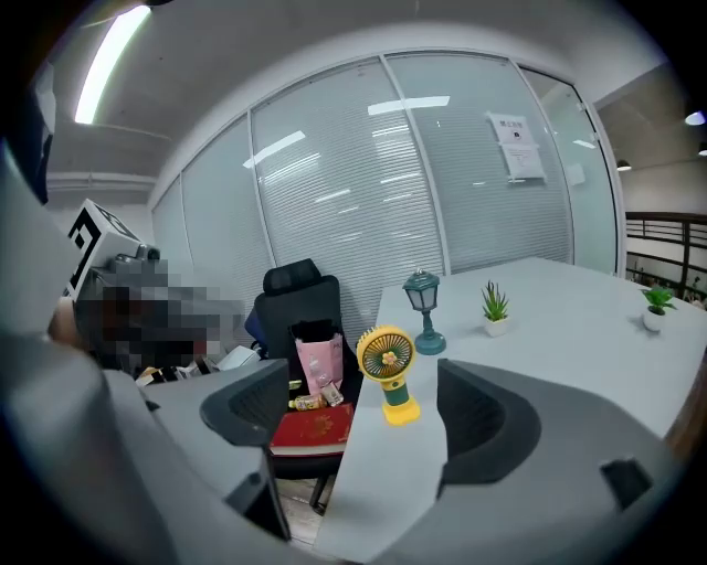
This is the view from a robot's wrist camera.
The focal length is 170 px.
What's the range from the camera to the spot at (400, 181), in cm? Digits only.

85.2

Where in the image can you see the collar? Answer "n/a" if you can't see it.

n/a

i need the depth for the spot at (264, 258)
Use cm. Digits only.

110.2

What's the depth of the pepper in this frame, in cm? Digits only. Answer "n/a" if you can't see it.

n/a

